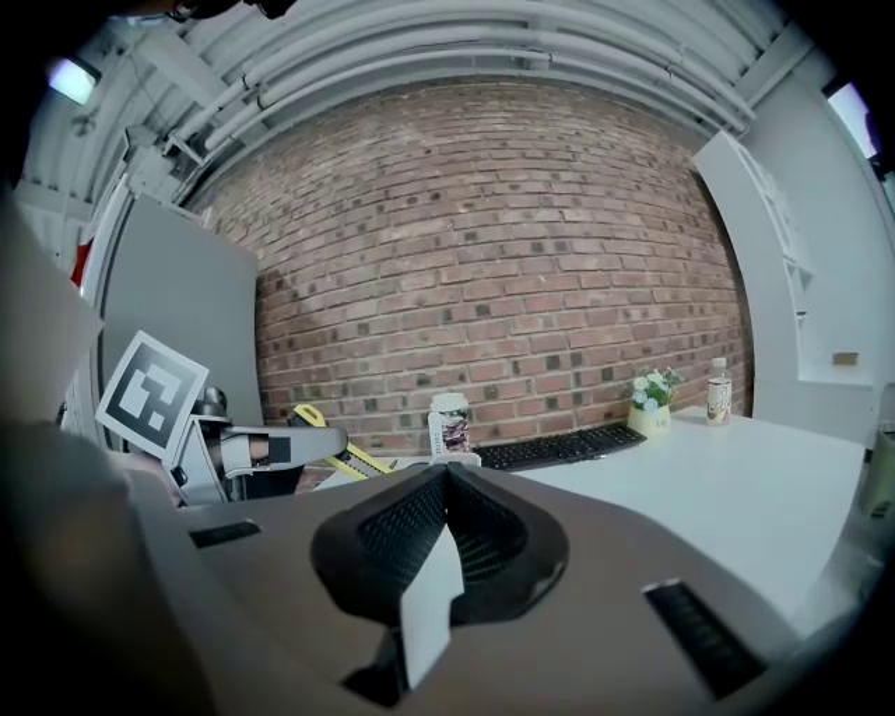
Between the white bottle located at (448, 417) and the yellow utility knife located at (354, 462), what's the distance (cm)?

27.7 centimetres

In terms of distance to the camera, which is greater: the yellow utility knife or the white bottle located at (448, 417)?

the white bottle

